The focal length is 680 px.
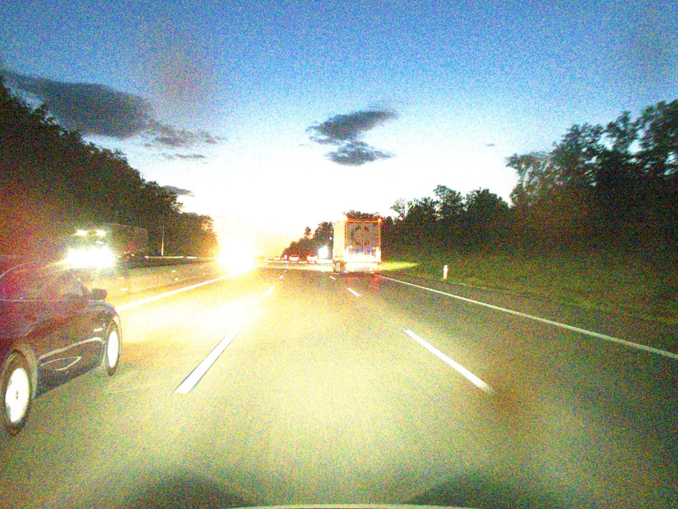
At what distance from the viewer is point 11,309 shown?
18.0ft

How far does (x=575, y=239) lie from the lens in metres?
40.6

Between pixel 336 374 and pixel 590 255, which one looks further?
pixel 590 255

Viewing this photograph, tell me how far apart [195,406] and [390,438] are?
216 centimetres

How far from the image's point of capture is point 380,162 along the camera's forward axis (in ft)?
157

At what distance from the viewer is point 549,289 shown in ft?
101

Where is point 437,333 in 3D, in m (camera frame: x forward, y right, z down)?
(13.92, 2.00, 1.52)

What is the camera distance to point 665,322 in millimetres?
17362

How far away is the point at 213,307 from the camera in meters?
19.8

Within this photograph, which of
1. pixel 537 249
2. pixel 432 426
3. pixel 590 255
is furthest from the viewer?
pixel 537 249

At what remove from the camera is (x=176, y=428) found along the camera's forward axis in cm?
605

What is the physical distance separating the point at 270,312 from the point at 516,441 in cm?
1311

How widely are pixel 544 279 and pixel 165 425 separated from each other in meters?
32.8

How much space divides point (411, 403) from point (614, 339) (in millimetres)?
7550

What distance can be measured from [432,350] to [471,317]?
6.54m

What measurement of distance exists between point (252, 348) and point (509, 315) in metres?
9.42

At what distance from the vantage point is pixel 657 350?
1179 cm

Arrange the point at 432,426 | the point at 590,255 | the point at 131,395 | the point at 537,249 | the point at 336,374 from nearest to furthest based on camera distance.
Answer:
the point at 432,426
the point at 131,395
the point at 336,374
the point at 590,255
the point at 537,249

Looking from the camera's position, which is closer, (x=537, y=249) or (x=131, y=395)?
(x=131, y=395)

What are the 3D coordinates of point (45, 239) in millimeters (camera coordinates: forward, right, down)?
(78793, -34143, -1626)

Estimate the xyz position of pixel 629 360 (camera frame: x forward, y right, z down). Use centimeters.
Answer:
(1045, 439, 153)

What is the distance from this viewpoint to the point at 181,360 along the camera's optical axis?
9.86 meters

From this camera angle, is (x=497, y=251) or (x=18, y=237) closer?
(x=497, y=251)
